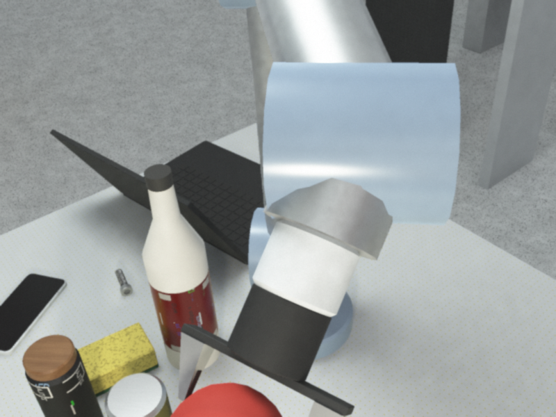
Question: Work out whether the jar located at (60, 379) or the bolt located at (123, 283) is the more distant one.
Answer: the bolt

Question: Is the bottle located at (176, 267) further back in the scene than the spot at pixel (166, 156)? Write 1 for yes and 0 for no.
Answer: 0

Question: I'd like to know the distance between the bottle located at (176, 267) and the jar located at (60, 379). Report lengths in m.
Answer: About 0.173 meters, straight-line.

Question: Which sits in front relative to the camera, the spot at pixel (287, 315) or the sponge located at (118, 357)?
Answer: The spot at pixel (287, 315) is closer to the camera.

Question: Which sits further from the lens, the spot at pixel (281, 313) or the spot at pixel (42, 301)?
Answer: The spot at pixel (42, 301).

Question: From where this photo was taken, how far away is the spot at pixel (340, 74)? Report lengths in m.
Answer: Somewhere near 0.389 meters.

